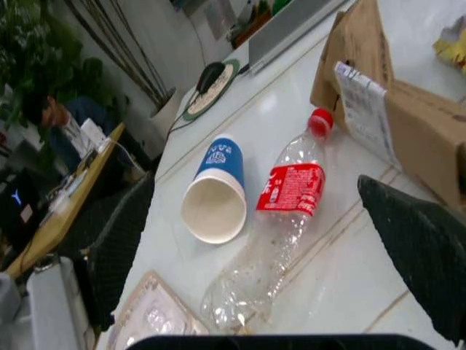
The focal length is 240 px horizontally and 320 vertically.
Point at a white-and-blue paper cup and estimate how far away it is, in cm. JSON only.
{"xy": [218, 192], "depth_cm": 32.8}
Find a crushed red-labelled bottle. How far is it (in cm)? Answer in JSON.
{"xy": [280, 227], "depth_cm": 24.8}
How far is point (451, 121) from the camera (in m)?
0.14
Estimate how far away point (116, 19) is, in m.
2.20
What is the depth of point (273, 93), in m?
0.48
